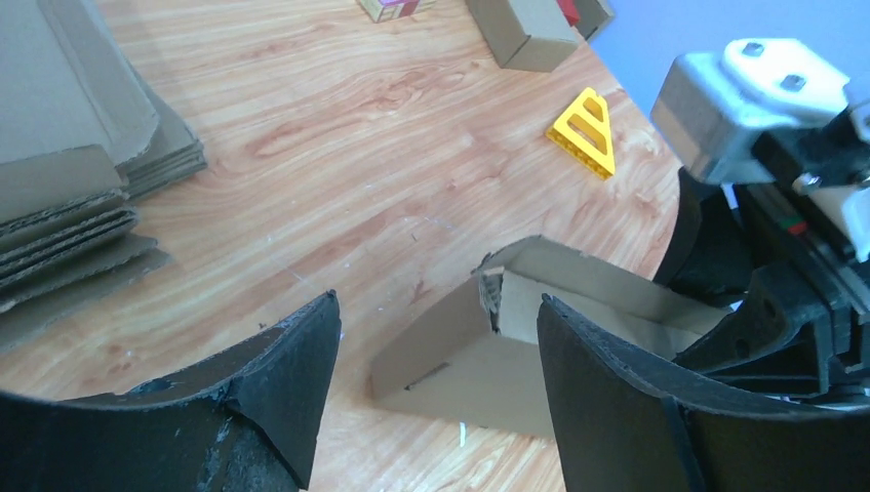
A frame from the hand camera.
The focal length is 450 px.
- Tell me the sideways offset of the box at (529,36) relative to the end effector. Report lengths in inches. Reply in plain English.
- Laterally, the box at (529,36) lies away from the gripper tips by 3.8 in to the right.
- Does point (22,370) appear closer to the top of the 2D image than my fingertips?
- No.
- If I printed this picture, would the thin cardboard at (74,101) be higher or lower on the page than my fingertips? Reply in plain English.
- In the picture, the thin cardboard at (74,101) appears higher than the fingertips.
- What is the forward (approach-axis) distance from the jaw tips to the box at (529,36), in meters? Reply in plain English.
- The forward distance from the fingertips along the gripper's pointing direction to the box at (529,36) is 0.412 m.
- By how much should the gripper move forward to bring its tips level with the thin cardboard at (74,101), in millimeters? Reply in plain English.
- The forward offset of the thin cardboard at (74,101) from the gripper's fingertips along the gripper's axis is 119 mm.
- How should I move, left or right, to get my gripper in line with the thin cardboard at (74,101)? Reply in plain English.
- With respect to the fingers, the thin cardboard at (74,101) is located on the left.
